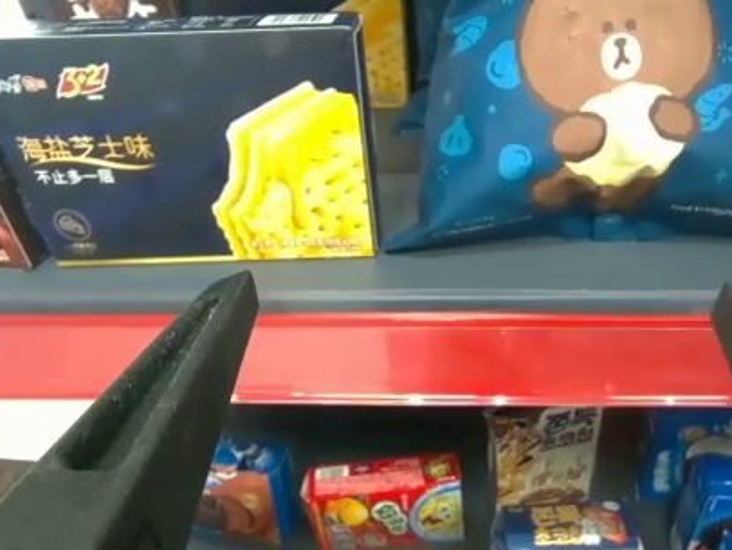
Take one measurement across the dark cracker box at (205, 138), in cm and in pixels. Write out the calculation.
True size ≈ 17.0 cm
Edges: (2, 145), (366, 134)
Apparent size = √((366 − 2)² + (145 − 134)²) = 364 px
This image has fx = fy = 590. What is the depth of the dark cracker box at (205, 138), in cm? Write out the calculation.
Distance from the camera = focal length × true size ÷ apparent size = 590 × 17.0 ÷ 364 = 27.6 cm
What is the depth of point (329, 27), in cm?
23.5
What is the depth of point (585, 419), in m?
0.594
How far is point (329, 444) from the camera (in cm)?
68.1
